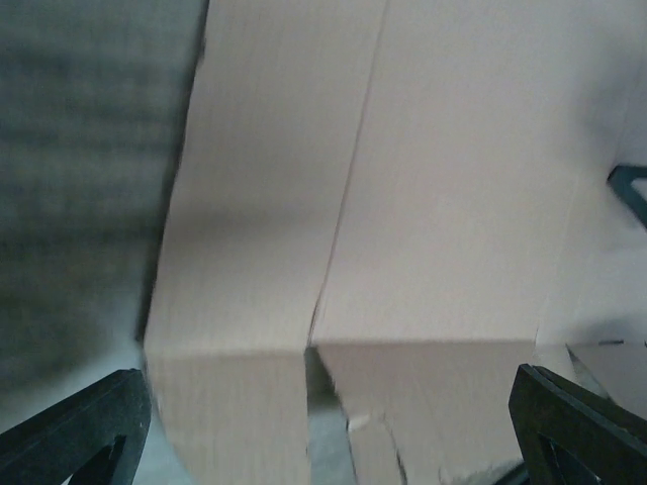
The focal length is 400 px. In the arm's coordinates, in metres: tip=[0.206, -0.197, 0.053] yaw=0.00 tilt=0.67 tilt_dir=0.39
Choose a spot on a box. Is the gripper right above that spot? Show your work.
Box: pixel (455, 201)
Spot straight below the gripper: (246, 328)
Offset right in the image ≈ 0.108 m
Offset up in the image ≈ 0.036 m
Image right, in the arm's axes = (cos(yaw), sin(yaw)) = (cos(0.00), sin(0.00)) = (1.000, 0.000)
Image up, in the arm's axes = (-sin(yaw), cos(yaw)) = (0.000, 1.000)
Move = offset right × image right + offset up × image up = 0.108 × (1.000, 0.000) + 0.036 × (0.000, 1.000) = (0.108, 0.036) m
New position = tip + move = (0.206, -0.197) + (0.108, 0.036) = (0.314, -0.161) m
Length of the move = √(0.108² + 0.036²) = 0.114 m
Lined up (within 0.02 m)? 0.114 ≥ 0.02, so no
